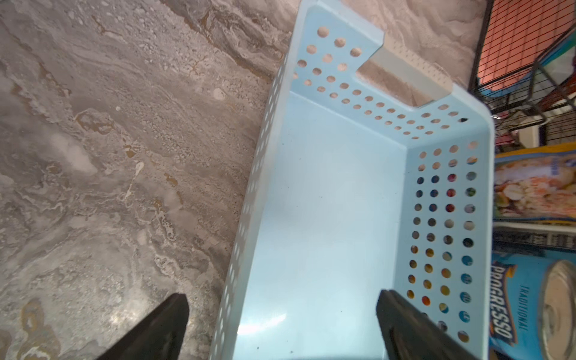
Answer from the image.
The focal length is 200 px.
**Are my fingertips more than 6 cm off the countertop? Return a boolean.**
True

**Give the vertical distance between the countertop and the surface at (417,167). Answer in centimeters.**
~1.8 cm

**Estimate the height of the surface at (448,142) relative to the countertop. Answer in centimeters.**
~4.9 cm

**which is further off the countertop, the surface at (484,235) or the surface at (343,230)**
The surface at (484,235)

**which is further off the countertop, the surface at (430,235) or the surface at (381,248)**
The surface at (430,235)

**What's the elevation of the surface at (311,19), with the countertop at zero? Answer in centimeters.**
~7.3 cm

